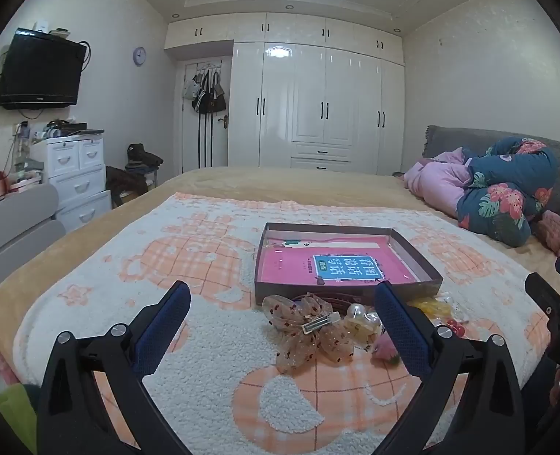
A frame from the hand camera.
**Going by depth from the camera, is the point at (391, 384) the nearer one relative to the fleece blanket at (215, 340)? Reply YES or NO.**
YES

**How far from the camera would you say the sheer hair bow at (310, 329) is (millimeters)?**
208 mm

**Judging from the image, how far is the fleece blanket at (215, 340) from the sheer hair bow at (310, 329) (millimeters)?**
105 mm

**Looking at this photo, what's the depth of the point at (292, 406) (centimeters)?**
15.2 cm

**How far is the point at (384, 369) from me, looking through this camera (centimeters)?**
18.4 cm

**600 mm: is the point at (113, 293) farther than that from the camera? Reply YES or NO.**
NO

